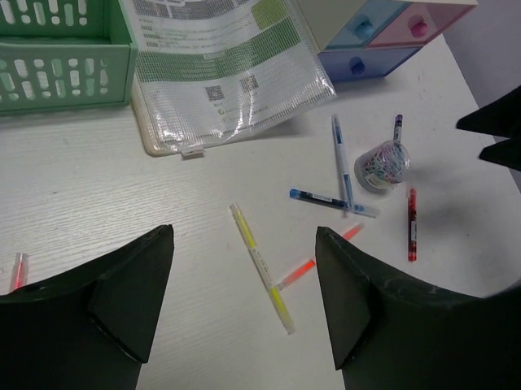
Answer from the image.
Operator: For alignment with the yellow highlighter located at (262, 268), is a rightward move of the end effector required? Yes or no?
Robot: yes
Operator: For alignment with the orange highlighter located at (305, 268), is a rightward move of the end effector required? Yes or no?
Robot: yes
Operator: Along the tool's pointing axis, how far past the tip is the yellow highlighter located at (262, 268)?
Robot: 80 mm
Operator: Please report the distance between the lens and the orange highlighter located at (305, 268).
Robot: 376 mm
